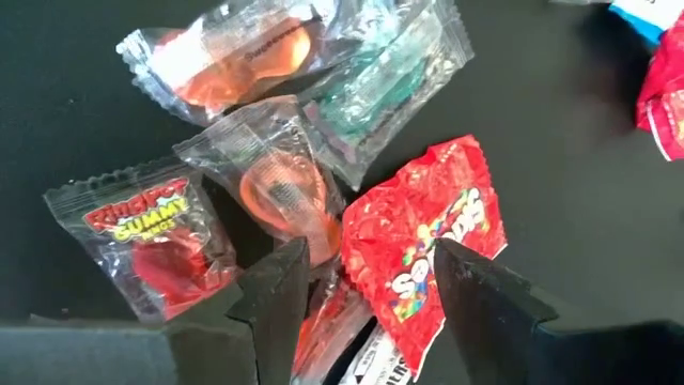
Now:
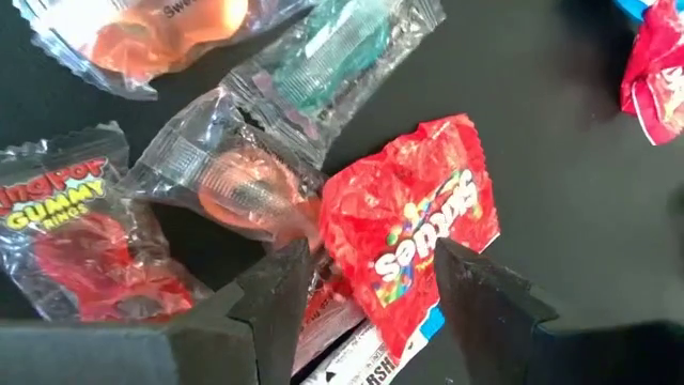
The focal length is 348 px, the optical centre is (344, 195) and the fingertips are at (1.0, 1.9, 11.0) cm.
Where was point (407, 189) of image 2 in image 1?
[419, 211]
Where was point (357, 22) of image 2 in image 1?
[397, 62]
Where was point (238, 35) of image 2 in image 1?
[298, 72]
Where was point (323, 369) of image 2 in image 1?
[351, 373]
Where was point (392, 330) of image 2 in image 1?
[410, 343]
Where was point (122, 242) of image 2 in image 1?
[201, 251]
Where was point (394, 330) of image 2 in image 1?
[411, 343]
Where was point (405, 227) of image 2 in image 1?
[419, 247]
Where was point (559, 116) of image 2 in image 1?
[575, 134]
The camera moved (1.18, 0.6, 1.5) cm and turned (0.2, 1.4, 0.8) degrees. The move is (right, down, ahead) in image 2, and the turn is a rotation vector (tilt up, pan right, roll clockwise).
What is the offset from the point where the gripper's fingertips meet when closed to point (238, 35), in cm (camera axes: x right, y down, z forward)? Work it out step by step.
Match in image 1: (298, 72)
Lens distortion: small
Corrected for the turn = (298, 72) rotated by (-0.2, -1.4, -0.8) degrees = (288, 74)
Disparity in x = 288 - 238 = 50 px
Pixels from centre = 288 - 344 = -56 px
Depth = (focal length * move right - pixels from centre * move ahead) / disparity = (348 * 1.18 - (-56) * 1.5) / 50 = (410.64 - (-84)) / 50 = 494.64 / 50 = 9.9 cm
Right of the camera = (x - centre x) * depth / focal length = (238 - 344) * 9.9 / 348 = -3.0 cm
Down from the camera = (y - centre y) * depth / focal length = (35 - 195) * 9.9 / 348 = -4.6 cm
Offset = (right, down, depth) - fingertips = (-3.0, -4.6, 9.9) - (1.0, 1.9, 11.0) = (-4.0, -6.5, -1.1) cm
Between the fingers? no
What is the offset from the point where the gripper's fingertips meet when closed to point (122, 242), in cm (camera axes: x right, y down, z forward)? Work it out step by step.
Match in image 1: (201, 251)
Lens distortion: small
Corrected for the turn = (201, 251) rotated by (-0.2, -1.4, -0.8) degrees = (192, 255)
Disparity in x = 192 - 122 = 70 px
Pixels from centre = 192 - 344 = -152 px
Depth = (focal length * move right - pixels from centre * move ahead) / disparity = (348 * 1.18 - (-152) * 1.5) / 70 = (410.64 - (-228)) / 70 = 638.64 / 70 = 9.1 cm
Right of the camera = (x - centre x) * depth / focal length = (122 - 344) * 9.1 / 348 = -5.8 cm
Down from the camera = (y - centre y) * depth / focal length = (242 - 195) * 9.1 / 348 = 1.2 cm
Offset = (right, down, depth) - fingertips = (-5.8, 1.2, 9.1) - (1.0, 1.9, 11.0) = (-6.8, -0.7, -1.9) cm
Between the fingers? no
